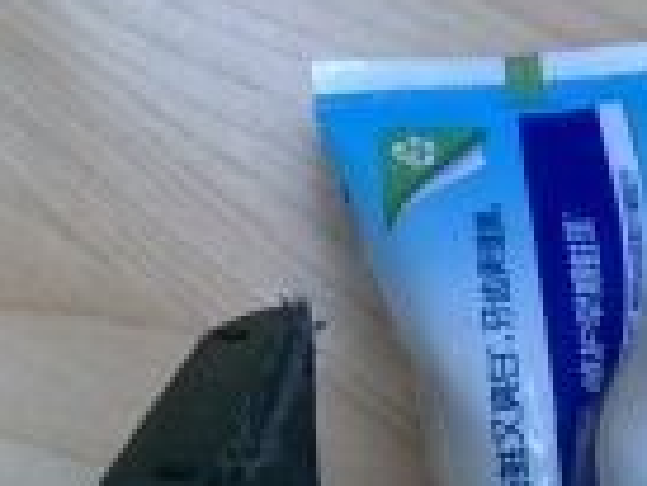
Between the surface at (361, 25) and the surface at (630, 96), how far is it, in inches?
It comes to 2 inches.

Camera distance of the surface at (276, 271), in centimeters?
I'd estimate 15 centimeters.

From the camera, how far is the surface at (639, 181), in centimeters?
Looks like 13 centimeters.

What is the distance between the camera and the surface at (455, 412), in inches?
The depth is 5 inches.

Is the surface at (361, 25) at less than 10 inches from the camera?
Yes.

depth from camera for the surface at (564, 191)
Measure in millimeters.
About 129 millimeters.

